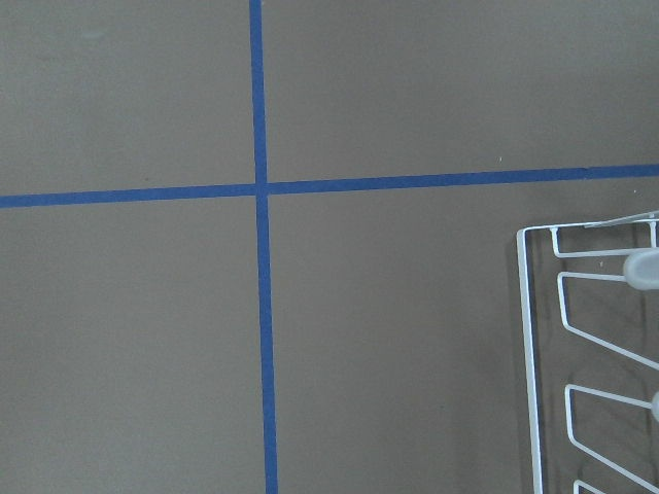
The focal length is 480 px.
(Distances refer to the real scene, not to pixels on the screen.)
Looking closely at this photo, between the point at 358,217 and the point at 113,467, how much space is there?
292mm

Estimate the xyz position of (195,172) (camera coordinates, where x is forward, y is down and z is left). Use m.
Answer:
(0.407, -0.065, 0.114)

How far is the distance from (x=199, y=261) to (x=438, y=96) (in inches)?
9.63

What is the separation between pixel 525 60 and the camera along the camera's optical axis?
0.400 metres

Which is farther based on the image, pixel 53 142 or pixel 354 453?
pixel 53 142

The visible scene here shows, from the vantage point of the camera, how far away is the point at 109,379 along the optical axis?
15.79 inches

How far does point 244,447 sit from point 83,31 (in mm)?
383

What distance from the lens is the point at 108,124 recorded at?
16.23 inches

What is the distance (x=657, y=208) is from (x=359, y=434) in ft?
1.003

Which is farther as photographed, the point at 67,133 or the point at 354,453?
the point at 67,133

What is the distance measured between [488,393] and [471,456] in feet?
0.171

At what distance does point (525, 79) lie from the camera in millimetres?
399

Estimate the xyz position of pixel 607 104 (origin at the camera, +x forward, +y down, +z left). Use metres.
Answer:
(0.396, -0.120, -0.230)

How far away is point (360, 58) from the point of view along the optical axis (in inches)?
15.98

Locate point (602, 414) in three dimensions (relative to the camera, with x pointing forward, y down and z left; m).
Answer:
(0.382, 0.133, -0.219)

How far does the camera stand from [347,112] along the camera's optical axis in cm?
40.4

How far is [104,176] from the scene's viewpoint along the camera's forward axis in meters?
0.410

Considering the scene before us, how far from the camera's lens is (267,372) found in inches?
15.57

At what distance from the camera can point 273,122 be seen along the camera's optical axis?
1.333 feet

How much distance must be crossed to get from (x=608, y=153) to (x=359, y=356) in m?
0.264
